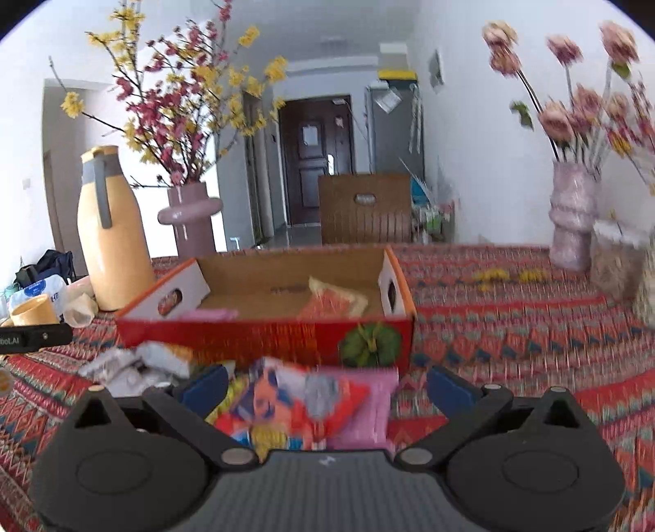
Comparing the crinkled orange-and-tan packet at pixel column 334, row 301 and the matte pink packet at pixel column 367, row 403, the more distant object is the crinkled orange-and-tan packet.
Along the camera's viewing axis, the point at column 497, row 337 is 32.1 cm out.
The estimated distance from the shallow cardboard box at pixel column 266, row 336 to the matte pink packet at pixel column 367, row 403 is 10.5 cm.
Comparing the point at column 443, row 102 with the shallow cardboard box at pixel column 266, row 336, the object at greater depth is the point at column 443, row 102.
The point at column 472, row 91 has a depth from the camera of 121.5 cm.
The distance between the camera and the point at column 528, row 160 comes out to 85.3 cm.
